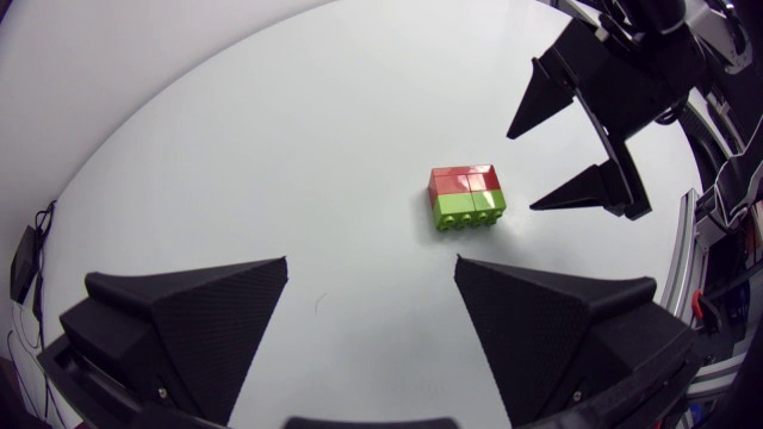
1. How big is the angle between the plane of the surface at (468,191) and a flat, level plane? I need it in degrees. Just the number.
0
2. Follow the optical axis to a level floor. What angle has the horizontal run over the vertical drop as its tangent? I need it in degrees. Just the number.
25
